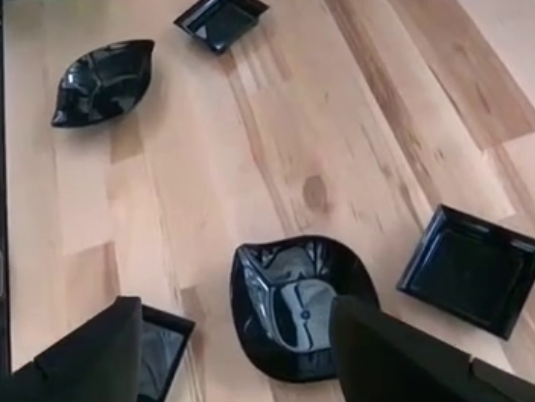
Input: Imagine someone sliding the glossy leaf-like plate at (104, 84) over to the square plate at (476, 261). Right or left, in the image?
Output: Right.
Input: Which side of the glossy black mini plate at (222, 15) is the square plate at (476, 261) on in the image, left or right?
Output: Right.
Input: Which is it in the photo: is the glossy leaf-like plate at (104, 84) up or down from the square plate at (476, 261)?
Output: Up.
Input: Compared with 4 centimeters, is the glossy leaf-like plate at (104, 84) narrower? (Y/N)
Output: N.
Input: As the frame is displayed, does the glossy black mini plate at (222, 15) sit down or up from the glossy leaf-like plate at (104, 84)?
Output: Up.
